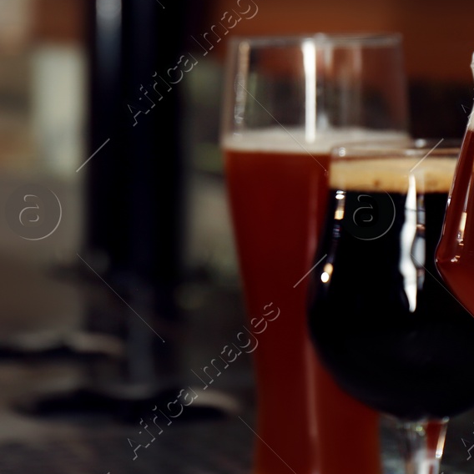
estimated depth of the dark stout glass @ (397, 294) (mm): 936
